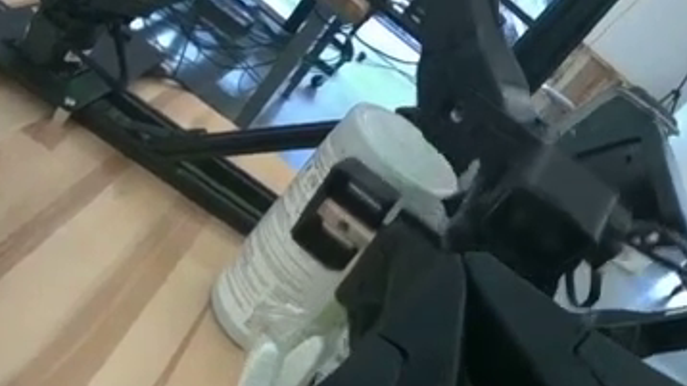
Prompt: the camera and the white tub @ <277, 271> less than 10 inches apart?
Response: no

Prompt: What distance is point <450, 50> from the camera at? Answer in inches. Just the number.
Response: 14.6

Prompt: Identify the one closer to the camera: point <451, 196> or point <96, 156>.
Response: point <451, 196>

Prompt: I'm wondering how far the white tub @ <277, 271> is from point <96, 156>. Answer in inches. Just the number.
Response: 9.0

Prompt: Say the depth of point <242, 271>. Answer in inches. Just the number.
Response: 20.7

